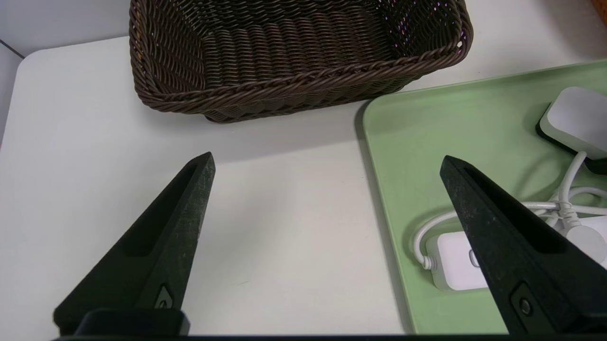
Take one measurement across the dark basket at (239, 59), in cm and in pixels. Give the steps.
Physical size ≈ 28.4 cm
Opposite edges: (131, 61), (460, 61)
Size in pixels = 460 − 131 = 329 px
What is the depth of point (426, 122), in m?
0.340
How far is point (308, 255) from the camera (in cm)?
30.0
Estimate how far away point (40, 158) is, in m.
0.358
